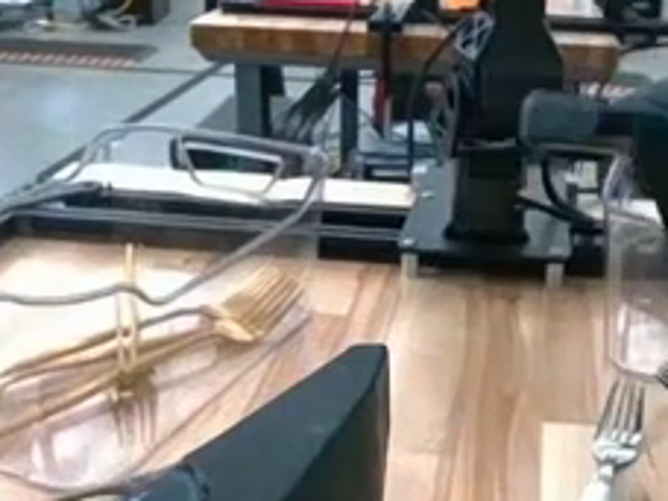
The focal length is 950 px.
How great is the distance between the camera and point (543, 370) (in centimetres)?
57.2

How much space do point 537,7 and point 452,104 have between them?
0.322 feet

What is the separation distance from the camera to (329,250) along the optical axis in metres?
0.746

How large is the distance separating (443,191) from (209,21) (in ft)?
3.577

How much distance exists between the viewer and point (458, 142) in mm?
683

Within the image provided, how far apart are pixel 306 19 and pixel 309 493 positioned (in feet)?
5.823

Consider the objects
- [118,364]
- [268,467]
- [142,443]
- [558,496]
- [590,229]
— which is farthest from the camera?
[590,229]

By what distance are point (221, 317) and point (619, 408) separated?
25.0cm

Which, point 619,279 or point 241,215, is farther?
point 241,215

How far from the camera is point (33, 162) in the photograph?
3.685 metres

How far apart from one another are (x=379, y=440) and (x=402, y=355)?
1.636 ft

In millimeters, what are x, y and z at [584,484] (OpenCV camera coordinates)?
(126, 118, 465)

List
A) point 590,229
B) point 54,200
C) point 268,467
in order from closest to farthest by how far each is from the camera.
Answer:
1. point 268,467
2. point 590,229
3. point 54,200

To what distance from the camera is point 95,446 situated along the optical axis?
20.31 inches

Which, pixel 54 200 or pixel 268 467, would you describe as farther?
pixel 54 200

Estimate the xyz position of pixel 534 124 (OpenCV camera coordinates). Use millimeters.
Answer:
(82, -52, 381)

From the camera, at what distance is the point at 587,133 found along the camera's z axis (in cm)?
36.8

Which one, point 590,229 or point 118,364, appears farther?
point 590,229

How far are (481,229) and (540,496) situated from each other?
284 millimetres

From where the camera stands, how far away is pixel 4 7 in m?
5.416

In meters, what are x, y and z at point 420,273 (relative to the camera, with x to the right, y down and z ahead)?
(0.066, 0.017, 0.708)

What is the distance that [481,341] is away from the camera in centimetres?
60.7

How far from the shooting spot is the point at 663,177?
1.162 feet
